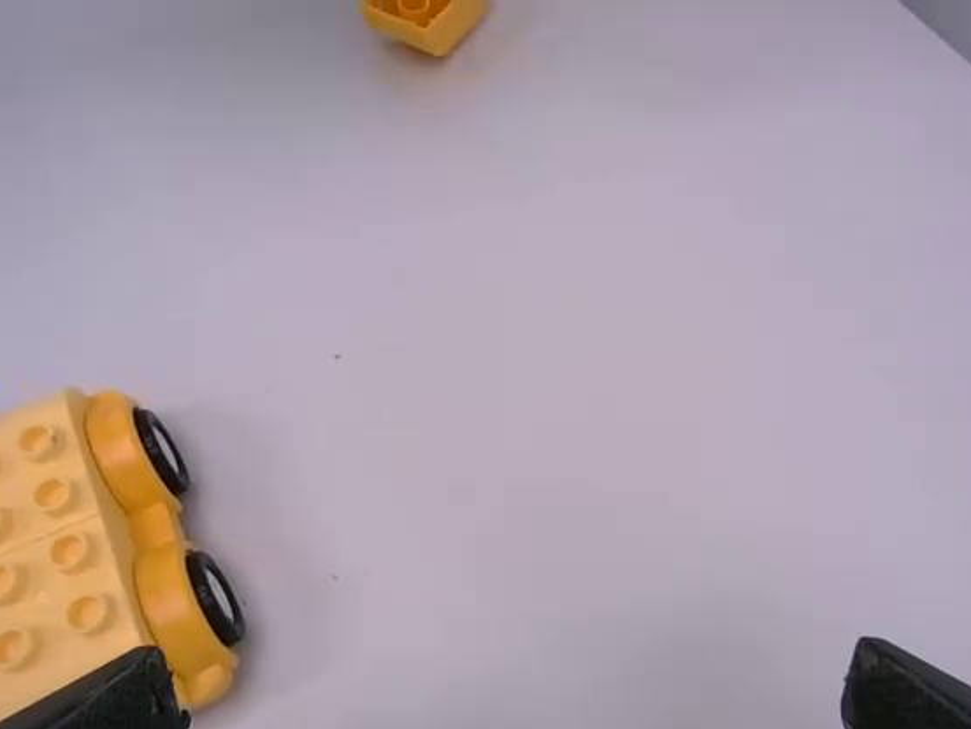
To point right at the small orange-yellow block seen at (427, 25), I need to shift 1.4 in left and 3.9 in up.
The approach-axis offset between the TCP and the small orange-yellow block seen at (427, 25) is 10.2 in.
